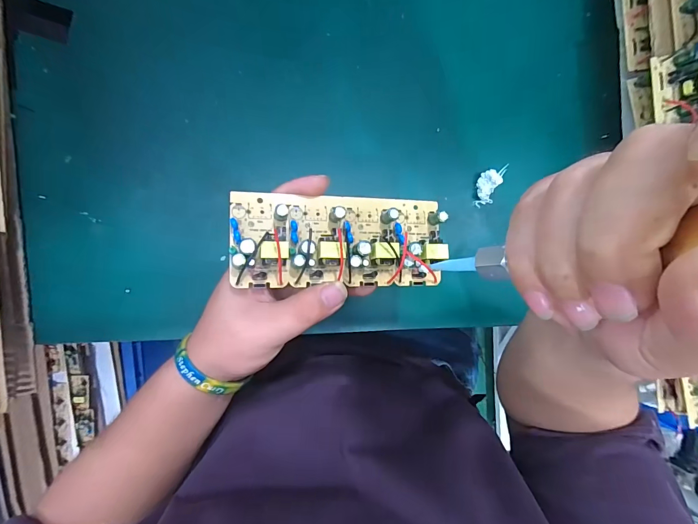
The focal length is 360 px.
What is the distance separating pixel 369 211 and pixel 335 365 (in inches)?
6.73

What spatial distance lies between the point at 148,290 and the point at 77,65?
181mm

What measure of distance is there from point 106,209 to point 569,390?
1.232ft

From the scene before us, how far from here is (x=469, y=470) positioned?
0.801 feet

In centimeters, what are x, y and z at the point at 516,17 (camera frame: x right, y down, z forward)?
(14.2, -20.8, 30.3)

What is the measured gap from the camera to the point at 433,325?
32.2 cm

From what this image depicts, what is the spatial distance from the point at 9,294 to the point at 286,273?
0.681 feet

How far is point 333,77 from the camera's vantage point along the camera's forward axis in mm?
295

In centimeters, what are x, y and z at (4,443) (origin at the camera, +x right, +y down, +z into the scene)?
(-49.5, 26.1, 51.2)

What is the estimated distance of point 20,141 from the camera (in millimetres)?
273

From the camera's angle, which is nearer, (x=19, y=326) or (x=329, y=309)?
(x=329, y=309)

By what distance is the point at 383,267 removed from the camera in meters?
0.236

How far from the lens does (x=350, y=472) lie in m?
0.252

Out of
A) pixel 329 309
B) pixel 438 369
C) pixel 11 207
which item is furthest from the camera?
pixel 438 369

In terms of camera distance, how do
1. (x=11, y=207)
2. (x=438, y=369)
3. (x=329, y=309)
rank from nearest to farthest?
(x=329, y=309) → (x=11, y=207) → (x=438, y=369)

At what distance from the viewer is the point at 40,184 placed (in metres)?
0.275

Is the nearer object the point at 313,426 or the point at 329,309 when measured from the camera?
the point at 329,309

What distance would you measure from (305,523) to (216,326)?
5.26 inches

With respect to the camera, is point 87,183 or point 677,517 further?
point 87,183

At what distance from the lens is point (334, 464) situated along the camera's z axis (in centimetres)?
25.9

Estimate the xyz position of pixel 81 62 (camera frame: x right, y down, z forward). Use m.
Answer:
(-0.205, -0.153, 0.273)

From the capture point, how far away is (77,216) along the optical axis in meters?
0.277

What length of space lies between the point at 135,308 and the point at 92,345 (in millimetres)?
483
